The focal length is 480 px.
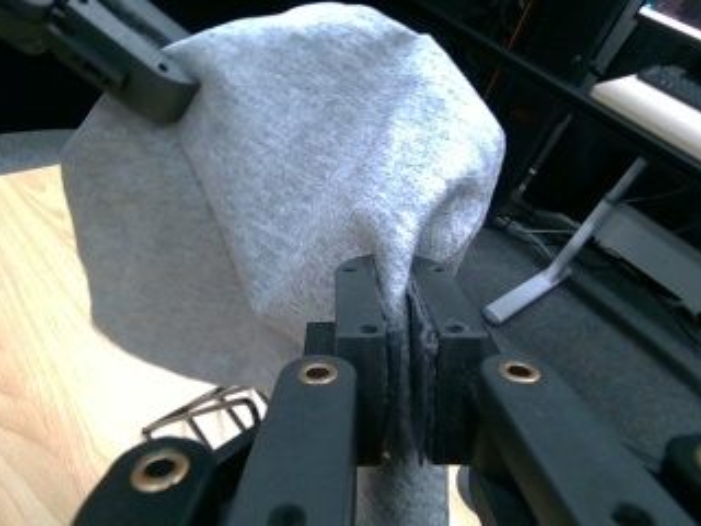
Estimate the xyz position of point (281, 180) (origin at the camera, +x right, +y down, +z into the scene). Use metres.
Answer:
(-0.023, -0.027, 0.155)

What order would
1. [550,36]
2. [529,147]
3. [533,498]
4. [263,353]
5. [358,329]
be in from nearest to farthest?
[533,498] < [358,329] < [263,353] < [550,36] < [529,147]

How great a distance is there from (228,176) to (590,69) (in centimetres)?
146.5

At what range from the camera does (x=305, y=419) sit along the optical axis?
0.199ft

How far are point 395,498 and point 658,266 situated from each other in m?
1.603

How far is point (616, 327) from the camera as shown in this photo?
158.8cm

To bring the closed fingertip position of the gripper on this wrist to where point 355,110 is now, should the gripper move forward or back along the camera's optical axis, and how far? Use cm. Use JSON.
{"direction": "forward", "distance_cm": 3.0}

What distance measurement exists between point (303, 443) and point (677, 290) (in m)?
1.655

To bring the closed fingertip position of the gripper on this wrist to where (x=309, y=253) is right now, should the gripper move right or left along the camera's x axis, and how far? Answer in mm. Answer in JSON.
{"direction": "left", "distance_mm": 20}

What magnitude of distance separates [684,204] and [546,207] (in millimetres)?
510

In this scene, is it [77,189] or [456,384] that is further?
[77,189]

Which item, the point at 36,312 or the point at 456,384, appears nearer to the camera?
the point at 456,384

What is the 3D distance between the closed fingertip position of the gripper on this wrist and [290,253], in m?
0.051

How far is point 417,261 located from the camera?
11.3cm

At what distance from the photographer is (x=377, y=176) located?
0.379 feet

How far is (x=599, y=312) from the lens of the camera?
162.4cm

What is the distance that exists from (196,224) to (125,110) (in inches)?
1.80

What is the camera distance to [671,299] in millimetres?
1732

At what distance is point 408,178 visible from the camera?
11.1 cm

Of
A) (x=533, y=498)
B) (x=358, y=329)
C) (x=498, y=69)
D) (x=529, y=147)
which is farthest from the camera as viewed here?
(x=529, y=147)

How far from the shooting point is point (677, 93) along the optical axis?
108.7cm

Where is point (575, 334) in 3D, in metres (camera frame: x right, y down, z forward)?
(0.714, 0.227, 1.515)

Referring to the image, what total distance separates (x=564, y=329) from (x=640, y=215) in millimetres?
409

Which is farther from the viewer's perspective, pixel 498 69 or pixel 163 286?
pixel 498 69

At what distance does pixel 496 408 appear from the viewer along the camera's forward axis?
6.4cm

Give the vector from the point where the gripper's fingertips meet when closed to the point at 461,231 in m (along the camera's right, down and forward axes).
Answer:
(0.020, -0.017, 0.009)

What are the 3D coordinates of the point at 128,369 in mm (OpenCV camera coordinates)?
(-186, 89, 394)
